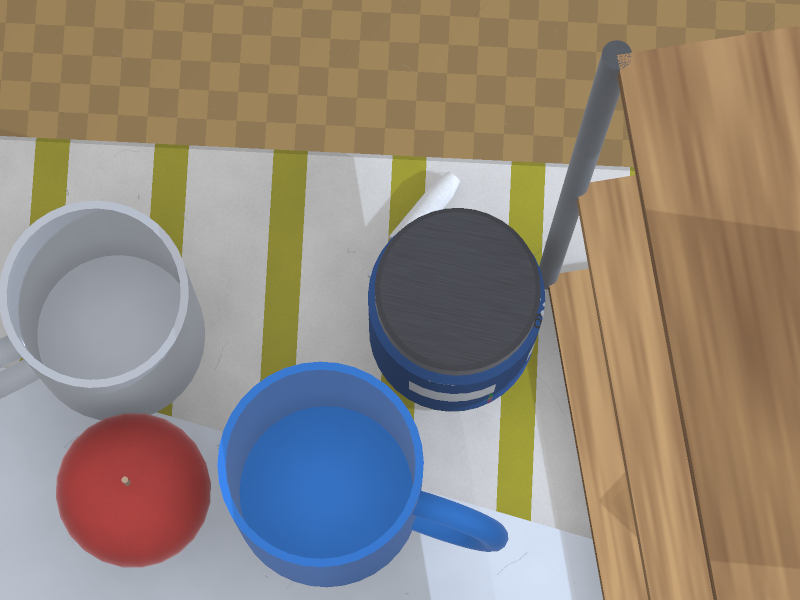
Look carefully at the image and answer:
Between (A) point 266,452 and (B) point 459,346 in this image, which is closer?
(B) point 459,346

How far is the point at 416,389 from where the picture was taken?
43.23 inches

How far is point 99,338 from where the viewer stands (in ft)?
3.745

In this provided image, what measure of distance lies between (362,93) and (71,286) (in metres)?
0.999

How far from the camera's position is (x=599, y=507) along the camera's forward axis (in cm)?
112.6

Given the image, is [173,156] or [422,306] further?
[173,156]

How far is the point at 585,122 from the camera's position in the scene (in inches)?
34.33

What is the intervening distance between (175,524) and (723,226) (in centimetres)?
36.0

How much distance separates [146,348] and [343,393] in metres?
0.094

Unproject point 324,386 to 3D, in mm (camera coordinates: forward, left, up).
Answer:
(1082, 29, -33)

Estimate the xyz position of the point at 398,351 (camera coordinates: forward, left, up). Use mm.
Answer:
(1061, 1, -19)

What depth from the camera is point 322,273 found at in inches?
45.34

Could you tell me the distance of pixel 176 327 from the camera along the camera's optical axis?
1048 millimetres

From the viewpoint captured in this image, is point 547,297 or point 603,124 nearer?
point 603,124

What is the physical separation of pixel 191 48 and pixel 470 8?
0.700 feet

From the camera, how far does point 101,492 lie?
3.544ft

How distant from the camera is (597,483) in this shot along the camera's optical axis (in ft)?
3.701

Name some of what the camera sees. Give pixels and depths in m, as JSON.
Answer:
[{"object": "jar", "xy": [454, 309], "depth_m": 1.046}]
